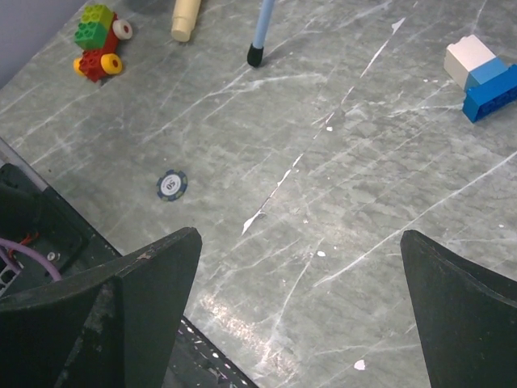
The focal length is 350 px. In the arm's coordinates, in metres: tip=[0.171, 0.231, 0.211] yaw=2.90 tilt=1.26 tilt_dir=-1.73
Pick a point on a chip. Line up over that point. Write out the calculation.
Chip: at (173, 183)
Where the gripper would land: (357, 290)
Gap right in the image ≈ -0.213 m
Gap up in the image ≈ 0.128 m
Image right, in the arm's axes = (cos(yaw), sin(yaw)) = (cos(2.90), sin(2.90)) = (-0.971, 0.239)
Image up, in the arm's axes = (-sin(yaw), cos(yaw)) = (-0.239, -0.971)
Move = gap right × image right + gap up × image up = -0.213 × (-0.971, 0.239) + 0.128 × (-0.239, -0.971) = (0.176, -0.175) m
Goal = tip + move = (0.171, 0.231) + (0.176, -0.175) = (0.347, 0.056) m
Distance to move = √(0.176² + (-0.175)²) = 0.248 m
Lined up already (within 0.02 m)? 0.248 ≥ 0.02, so no
